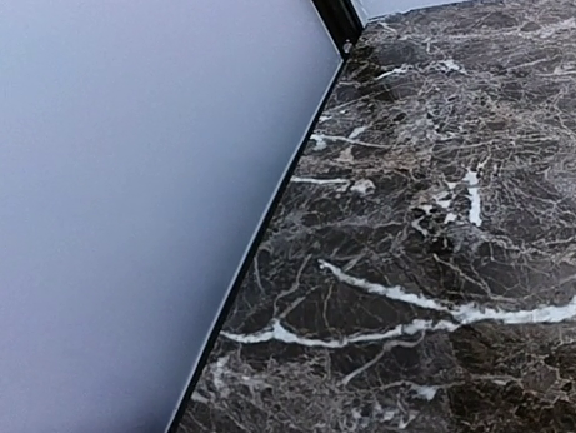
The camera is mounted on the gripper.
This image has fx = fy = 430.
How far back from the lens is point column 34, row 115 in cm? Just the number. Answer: 20.0
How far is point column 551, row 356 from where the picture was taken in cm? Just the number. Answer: 14.7
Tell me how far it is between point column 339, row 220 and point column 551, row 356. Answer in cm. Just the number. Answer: 14.5
